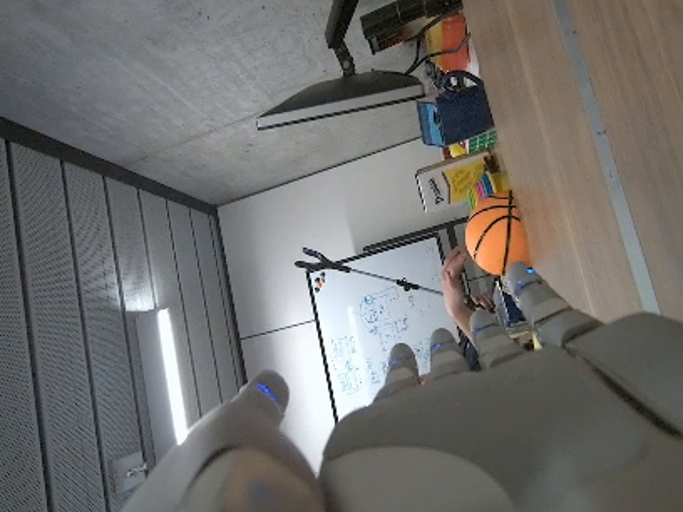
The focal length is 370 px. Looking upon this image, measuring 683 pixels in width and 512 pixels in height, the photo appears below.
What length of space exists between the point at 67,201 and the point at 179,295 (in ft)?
2.154

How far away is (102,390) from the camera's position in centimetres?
154.0

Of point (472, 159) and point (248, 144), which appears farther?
point (248, 144)

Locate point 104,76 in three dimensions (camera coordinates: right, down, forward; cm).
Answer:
(-83.2, -58.0, 141.7)

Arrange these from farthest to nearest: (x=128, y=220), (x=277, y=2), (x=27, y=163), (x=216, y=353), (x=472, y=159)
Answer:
(x=216, y=353) > (x=128, y=220) > (x=27, y=163) > (x=277, y=2) > (x=472, y=159)

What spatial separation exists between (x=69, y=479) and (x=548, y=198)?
168.8 centimetres

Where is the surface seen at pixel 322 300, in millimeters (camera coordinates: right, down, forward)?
(-103, 236, 2103)

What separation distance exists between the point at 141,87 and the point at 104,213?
0.606 m

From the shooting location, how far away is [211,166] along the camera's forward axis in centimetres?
216.6

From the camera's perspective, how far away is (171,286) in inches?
81.20

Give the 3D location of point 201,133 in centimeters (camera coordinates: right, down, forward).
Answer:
(-65.5, -53.0, 185.1)

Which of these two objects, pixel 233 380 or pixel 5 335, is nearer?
pixel 5 335

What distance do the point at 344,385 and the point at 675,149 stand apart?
194.6cm

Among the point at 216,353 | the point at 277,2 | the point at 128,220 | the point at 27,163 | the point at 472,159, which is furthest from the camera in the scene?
the point at 216,353

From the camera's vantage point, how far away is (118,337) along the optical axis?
167.4 centimetres

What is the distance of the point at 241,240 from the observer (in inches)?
101.97

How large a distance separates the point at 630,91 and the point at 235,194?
252.2 cm

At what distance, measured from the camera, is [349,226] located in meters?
2.387

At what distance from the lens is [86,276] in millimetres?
1625

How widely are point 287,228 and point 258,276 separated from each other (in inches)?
13.88

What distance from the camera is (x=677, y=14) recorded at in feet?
0.496

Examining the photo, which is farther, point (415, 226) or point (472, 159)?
point (415, 226)

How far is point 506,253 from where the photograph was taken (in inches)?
19.17
